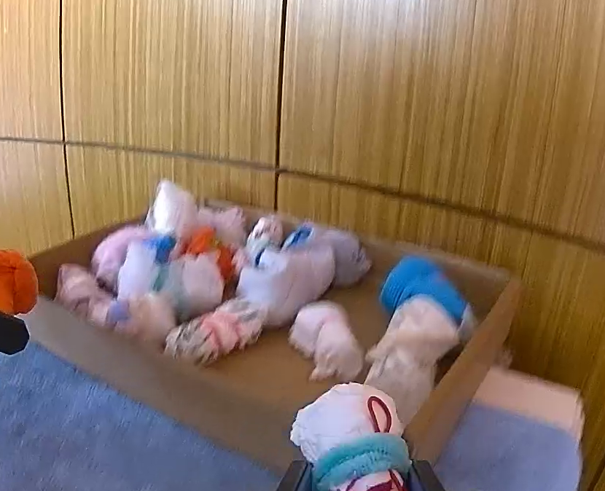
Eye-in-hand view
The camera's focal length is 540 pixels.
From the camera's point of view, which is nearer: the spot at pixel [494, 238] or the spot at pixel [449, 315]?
The spot at pixel [449, 315] is nearer.
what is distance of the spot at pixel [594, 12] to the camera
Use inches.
About 11.1 inches.
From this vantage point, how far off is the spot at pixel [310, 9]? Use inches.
Its depth is about 15.2 inches.
